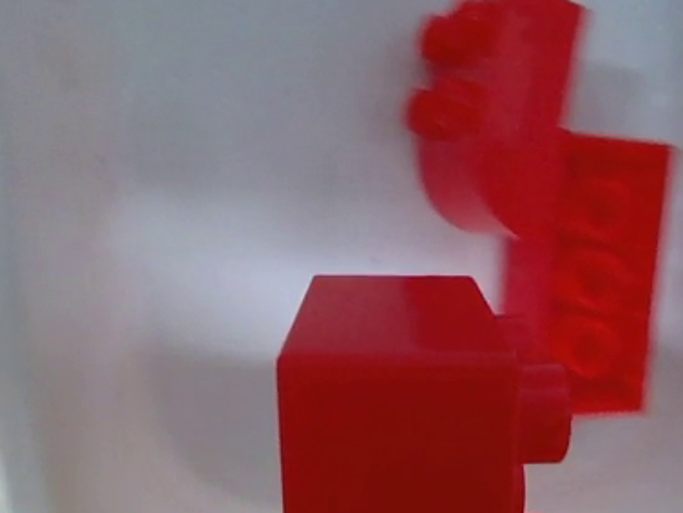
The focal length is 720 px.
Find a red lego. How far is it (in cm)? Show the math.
Pixel: (573, 200)
Edge pixels: (449, 13), (649, 334)
Apparent size = √((649 − 449)² + (334 − 13)²) = 378 px
Real size ≈ 8.4 cm
Distance = focal length × real size ÷ apparent size = 720 × 8.4 ÷ 378 = 16.0 cm
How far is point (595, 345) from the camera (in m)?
0.163
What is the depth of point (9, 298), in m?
0.128
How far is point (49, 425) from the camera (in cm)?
15.0
